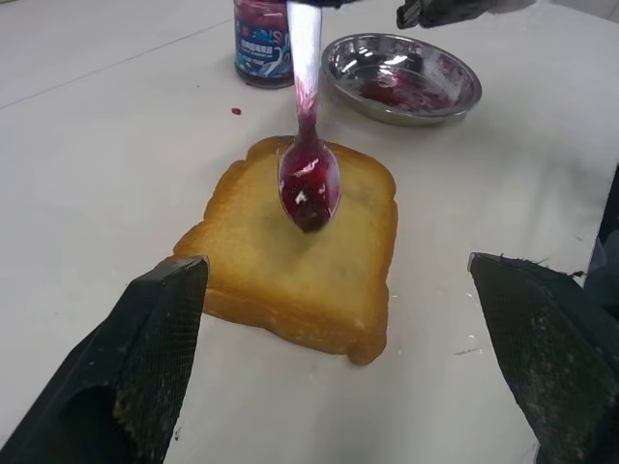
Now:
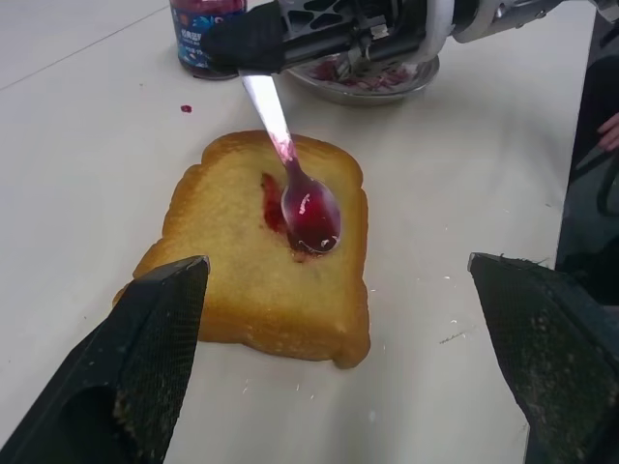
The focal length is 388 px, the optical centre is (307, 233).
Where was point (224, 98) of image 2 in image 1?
[273, 105]
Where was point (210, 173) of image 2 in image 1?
[253, 169]
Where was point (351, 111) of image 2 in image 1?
[391, 129]
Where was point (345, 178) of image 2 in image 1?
[379, 188]
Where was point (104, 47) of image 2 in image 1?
[169, 50]
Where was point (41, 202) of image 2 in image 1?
[97, 179]
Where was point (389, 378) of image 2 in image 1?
[401, 380]
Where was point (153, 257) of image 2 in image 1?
[193, 237]
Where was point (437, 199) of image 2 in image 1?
[467, 220]
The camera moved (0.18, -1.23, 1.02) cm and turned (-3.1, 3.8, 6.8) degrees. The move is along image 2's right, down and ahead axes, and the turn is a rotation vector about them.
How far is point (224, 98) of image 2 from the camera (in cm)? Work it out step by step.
Same point in image 1: (273, 105)
Lens distortion: small
With the camera's turn undone = (273, 105) rotated by (3.1, -3.8, -6.8) degrees = (229, 87)
Shift in y = 87 - 98 = -11 px
Pixels from centre = 87 - 233 = -146 px
Depth = (focal length * move down - pixels from centre * move ahead) / shift = (388 * (-1.23) - (-146) * 1.02) / (-11) = (-477.24 - (-148.92)) / (-11) = -328.32 / (-11) = 29.8 cm
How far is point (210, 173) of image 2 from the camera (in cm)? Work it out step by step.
Same point in image 1: (253, 169)
Lens distortion: small
With the camera's turn undone = (253, 169) rotated by (3.1, -3.8, -6.8) degrees = (217, 155)
Shift in y = 155 - 173 = -18 px
Pixels from centre = 155 - 233 = -78 px
Depth = (focal length * move down - pixels from centre * move ahead) / shift = (388 * (-1.23) - (-78) * 1.02) / (-18) = (-477.24 - (-79.56)) / (-18) = -397.68 / (-18) = 22.1 cm
